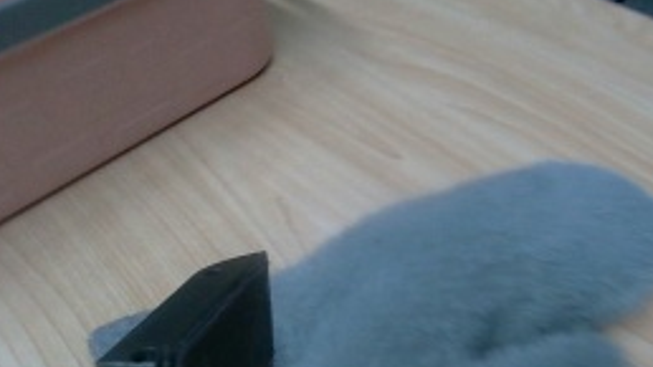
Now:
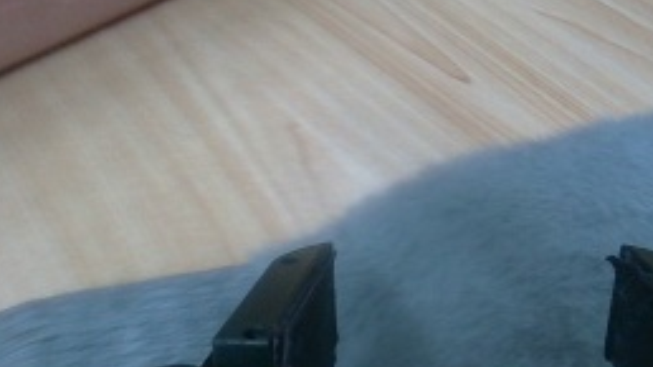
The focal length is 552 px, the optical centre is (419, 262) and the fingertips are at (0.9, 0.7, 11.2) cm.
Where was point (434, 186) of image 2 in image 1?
[367, 226]
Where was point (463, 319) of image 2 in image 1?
[388, 319]
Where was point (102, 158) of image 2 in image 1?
[150, 231]
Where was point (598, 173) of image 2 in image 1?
[469, 209]
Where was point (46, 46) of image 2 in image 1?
[105, 160]
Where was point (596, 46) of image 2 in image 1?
[488, 125]
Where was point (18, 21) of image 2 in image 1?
[88, 145]
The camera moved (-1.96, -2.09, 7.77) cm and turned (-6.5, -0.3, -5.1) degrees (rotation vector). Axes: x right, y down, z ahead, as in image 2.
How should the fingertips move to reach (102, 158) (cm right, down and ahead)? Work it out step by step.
Match in image 1: (150, 231)
Lens distortion: small
With the camera's turn undone = (150, 231) rotated by (6.5, 0.3, 5.1) degrees = (156, 144)
Disparity in x = 156 - 102 = 54 px
Pixels from centre = 156 - 419 = -263 px
Depth = (focal length * move right - pixels from centre * move ahead) / disparity = (552 * (-1.96) - (-263) * 7.77) / 54 = (-1081.92 - (-2043.51)) / 54 = 961.59 / 54 = 17.8 cm
Right of the camera = (x - centre x) * depth / focal length = (102 - 419) * 17.8 / 552 = -10.2 cm
Down from the camera = (y - centre y) * depth / focal length = (158 - 262) * 17.8 / 552 = -3.4 cm
From the fingertips = (right, down, depth) - fingertips = (-10.2, -3.4, 17.8) - (0.9, 0.7, 11.2) = (-11.1, -4.1, 6.6) cm
Would closing now pinch that exact spot? no
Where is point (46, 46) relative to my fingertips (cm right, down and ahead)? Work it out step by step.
Match in image 1: (105, 160)
Lens distortion: small
With the camera's turn undone = (105, 160) rotated by (6.5, 0.3, 5.1) degrees = (113, 65)
Disparity in x = 113 - 46 = 67 px
Pixels from centre = 113 - 419 = -306 px
Depth = (focal length * move right - pixels from centre * move ahead) / disparity = (552 * (-1.96) - (-306) * 7.77) / 67 = (-1081.92 - (-2377.62)) / 67 = 1295.7 / 67 = 19.3 cm
Right of the camera = (x - centre x) * depth / focal length = (46 - 419) * 19.3 / 552 = -13.0 cm
Down from the camera = (y - centre y) * depth / focal length = (46 - 262) * 19.3 / 552 = -7.6 cm
From the fingertips = (right, down, depth) - fingertips = (-13.0, -7.6, 19.3) - (0.9, 0.7, 11.2) = (-13.9, -8.3, 8.1) cm
Would closing now pinch that exact spot? no
